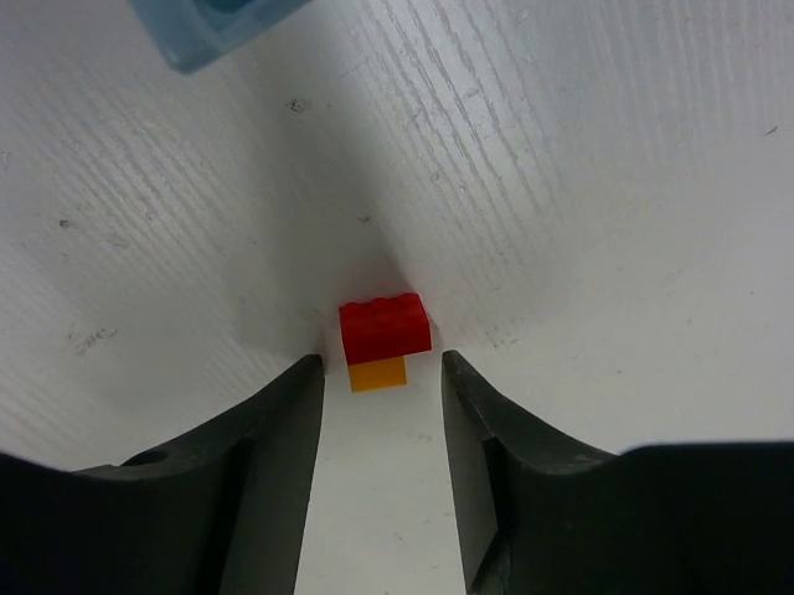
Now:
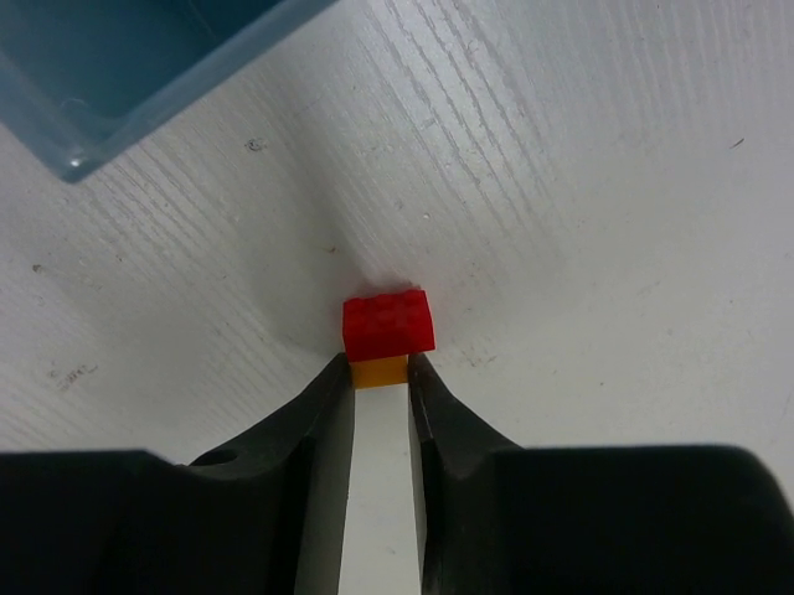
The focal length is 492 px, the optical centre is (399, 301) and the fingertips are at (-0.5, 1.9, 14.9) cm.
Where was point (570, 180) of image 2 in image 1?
[605, 160]
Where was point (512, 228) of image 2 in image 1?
[544, 208]
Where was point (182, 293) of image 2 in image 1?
[210, 257]
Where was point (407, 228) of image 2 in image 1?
[442, 203]
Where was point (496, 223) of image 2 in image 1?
[529, 201]
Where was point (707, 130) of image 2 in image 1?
[743, 116]
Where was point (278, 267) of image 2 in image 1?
[309, 235]
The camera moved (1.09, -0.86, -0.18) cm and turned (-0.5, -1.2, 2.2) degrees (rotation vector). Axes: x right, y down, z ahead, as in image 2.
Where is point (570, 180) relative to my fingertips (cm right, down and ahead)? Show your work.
In image 1: (605, 160)
Lens distortion: small
With the camera's turn undone = (605, 160) rotated by (0.5, 1.2, -2.2) degrees = (612, 146)
Parallax in x = 612 - 570 = 42 px
Pixels from centre = 612 - 399 = 213 px
Depth = (focal length * move right - pixels from centre * move ahead) / parallax = (492 * 1.09 - 213 * (-0.18)) / 42 = (536.28 - (-38.34)) / 42 = 574.62 / 42 = 13.7 cm
Right of the camera = (x - centre x) * depth / focal length = (570 - 399) * 13.7 / 492 = 4.8 cm
Down from the camera = (y - centre y) * depth / focal length = (180 - 301) * 13.7 / 492 = -3.4 cm
From the fingertips = (right, down, depth) - fingertips = (4.8, -3.4, 13.7) - (-0.5, 1.9, 14.9) = (5.3, -5.3, -1.2) cm
Between the fingers? no
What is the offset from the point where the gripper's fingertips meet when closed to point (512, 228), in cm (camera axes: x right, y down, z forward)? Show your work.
In image 1: (544, 208)
Lens distortion: small
With the camera's turn undone = (544, 208) rotated by (0.5, 1.2, -2.2) degrees = (552, 197)
Parallax in x = 552 - 512 = 40 px
Pixels from centre = 552 - 399 = 153 px
Depth = (focal length * move right - pixels from centre * move ahead) / parallax = (492 * 1.09 - 153 * (-0.18)) / 40 = (536.28 - (-27.54)) / 40 = 563.82 / 40 = 14.1 cm
Right of the camera = (x - centre x) * depth / focal length = (512 - 399) * 14.1 / 492 = 3.2 cm
Down from the camera = (y - centre y) * depth / focal length = (228 - 301) * 14.1 / 492 = -2.1 cm
From the fingertips = (right, down, depth) - fingertips = (3.2, -2.1, 14.1) - (-0.5, 1.9, 14.9) = (3.7, -4.0, -0.8) cm
Between the fingers? no
